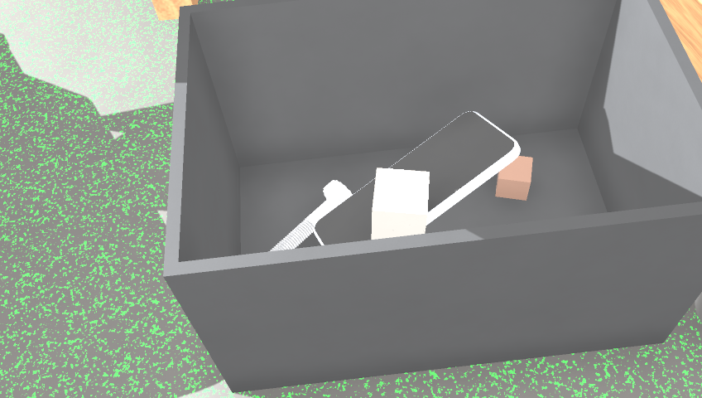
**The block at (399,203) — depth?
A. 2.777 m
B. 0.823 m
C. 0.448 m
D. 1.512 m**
C

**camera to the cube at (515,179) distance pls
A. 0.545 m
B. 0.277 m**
A

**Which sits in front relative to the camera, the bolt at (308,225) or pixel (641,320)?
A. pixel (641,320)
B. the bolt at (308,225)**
A

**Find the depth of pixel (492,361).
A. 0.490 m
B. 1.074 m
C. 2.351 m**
A

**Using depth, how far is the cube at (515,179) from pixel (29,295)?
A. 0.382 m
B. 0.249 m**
A

